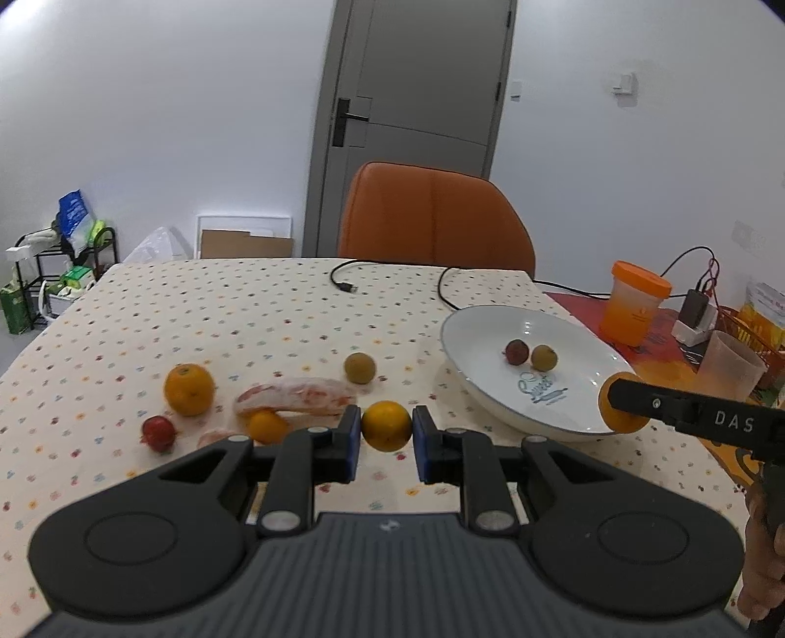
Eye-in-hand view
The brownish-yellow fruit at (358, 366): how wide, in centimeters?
2.6 cm
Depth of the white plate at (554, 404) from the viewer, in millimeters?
304 mm
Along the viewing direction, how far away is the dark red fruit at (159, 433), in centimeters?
19.1 cm
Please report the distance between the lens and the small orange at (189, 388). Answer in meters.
0.220 m
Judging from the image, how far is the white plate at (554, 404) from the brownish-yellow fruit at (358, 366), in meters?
0.179 m
